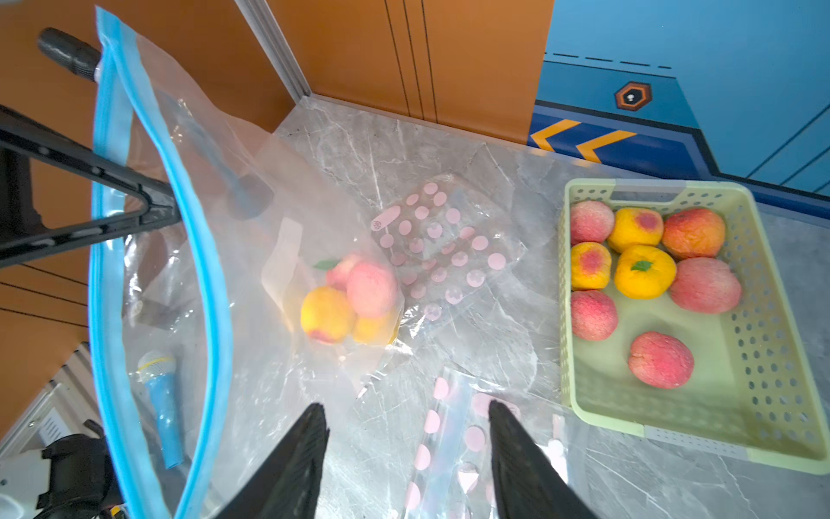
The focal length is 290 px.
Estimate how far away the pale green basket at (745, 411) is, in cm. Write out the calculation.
True span ≈ 29.9 cm
Opposite edges: (694, 181), (694, 447)
Apparent span = 447 - 181 = 266 px
Distance from the camera = focal length * true span / apparent span = 290 * 29.9 / 266 = 32.6 cm
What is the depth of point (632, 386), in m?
0.369
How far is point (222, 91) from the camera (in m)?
0.648
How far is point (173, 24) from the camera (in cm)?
54.1
